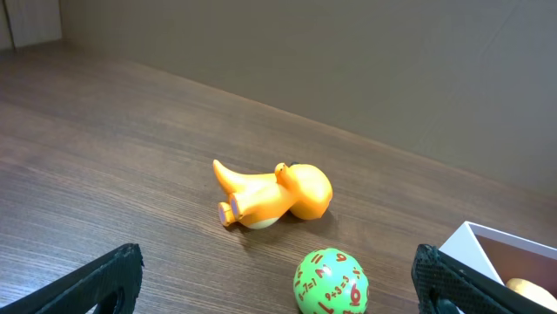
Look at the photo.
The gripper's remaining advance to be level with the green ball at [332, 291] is 8.3 cm.
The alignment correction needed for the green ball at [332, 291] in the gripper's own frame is 4.2 cm right and 12.1 cm down.
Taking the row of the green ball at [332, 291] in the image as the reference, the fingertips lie above it.
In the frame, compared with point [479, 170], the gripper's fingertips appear lower.
